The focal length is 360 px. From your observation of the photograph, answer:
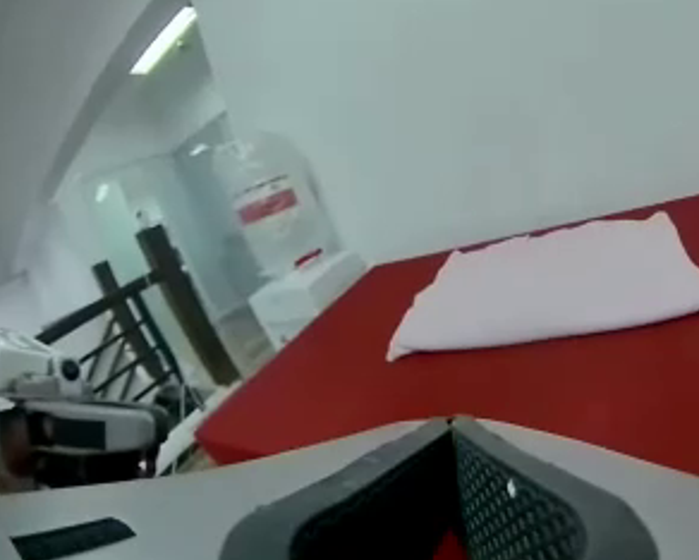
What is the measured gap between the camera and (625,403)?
0.312m

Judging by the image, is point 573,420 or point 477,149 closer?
point 573,420

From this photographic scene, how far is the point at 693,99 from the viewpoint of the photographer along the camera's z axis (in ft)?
1.772

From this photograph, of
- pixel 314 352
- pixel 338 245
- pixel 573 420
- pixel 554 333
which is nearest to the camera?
pixel 573 420

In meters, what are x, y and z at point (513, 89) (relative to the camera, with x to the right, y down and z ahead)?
(0.405, -0.497, 0.787)

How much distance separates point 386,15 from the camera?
2.872 feet

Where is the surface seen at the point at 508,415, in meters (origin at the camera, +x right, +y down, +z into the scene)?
(0.184, 0.169, 0.397)

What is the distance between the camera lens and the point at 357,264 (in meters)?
1.269

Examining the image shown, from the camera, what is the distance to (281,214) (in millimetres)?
1107

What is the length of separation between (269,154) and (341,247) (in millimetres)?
409

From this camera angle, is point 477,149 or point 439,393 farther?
point 477,149

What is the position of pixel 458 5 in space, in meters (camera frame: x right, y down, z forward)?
(0.249, -0.722, 0.762)

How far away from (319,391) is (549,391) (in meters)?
0.410

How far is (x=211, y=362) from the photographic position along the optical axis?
2450mm

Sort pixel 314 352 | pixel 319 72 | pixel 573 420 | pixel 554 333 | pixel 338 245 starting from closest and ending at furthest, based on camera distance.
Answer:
1. pixel 573 420
2. pixel 554 333
3. pixel 314 352
4. pixel 319 72
5. pixel 338 245

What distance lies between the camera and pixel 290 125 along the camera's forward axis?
121.8cm

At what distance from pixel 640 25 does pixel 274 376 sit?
3.899 ft

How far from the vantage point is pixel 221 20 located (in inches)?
47.00

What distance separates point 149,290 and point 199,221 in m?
2.163

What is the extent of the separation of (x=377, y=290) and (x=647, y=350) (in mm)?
740

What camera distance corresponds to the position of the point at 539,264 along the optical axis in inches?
26.91

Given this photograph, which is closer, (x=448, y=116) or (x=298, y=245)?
(x=448, y=116)

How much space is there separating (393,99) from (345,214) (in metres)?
0.426
